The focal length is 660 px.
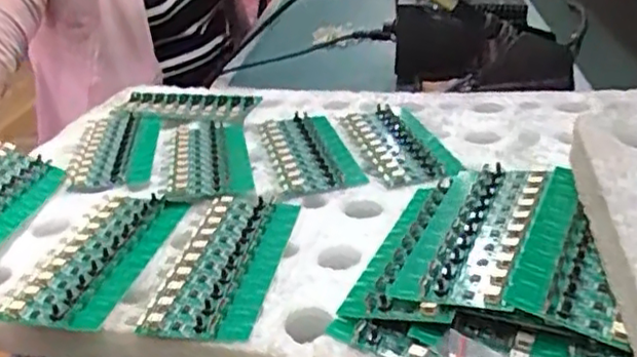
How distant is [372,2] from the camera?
3.925 feet

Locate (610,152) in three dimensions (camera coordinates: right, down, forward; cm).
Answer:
(15.5, -1.4, 35.3)

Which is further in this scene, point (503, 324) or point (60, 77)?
point (60, 77)

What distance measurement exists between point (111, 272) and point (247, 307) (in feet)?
0.314

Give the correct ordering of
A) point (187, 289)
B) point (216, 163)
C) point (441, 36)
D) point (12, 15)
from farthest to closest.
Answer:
point (12, 15), point (441, 36), point (216, 163), point (187, 289)

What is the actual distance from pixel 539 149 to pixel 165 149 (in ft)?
0.989

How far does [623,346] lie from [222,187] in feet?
0.945

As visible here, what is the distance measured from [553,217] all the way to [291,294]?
15.0 cm

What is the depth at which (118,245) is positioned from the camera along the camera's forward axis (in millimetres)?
430

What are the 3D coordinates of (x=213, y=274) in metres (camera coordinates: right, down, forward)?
(-0.062, 0.057, 0.393)

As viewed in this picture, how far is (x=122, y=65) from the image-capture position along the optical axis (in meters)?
0.957

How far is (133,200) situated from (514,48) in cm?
40.5

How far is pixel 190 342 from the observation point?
347mm

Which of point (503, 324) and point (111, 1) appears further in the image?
point (111, 1)

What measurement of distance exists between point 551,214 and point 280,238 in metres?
0.164

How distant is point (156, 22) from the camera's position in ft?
3.290

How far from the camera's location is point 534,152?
51.2cm

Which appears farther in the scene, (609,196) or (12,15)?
(12,15)

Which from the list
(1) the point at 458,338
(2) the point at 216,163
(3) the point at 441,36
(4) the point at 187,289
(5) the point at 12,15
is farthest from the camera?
(5) the point at 12,15

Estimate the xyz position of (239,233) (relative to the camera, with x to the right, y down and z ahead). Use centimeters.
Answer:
(-5.1, 3.6, 43.0)

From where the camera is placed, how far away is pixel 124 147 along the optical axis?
0.573m

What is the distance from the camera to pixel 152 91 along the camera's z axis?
2.245 feet

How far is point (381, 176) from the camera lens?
1.590 ft
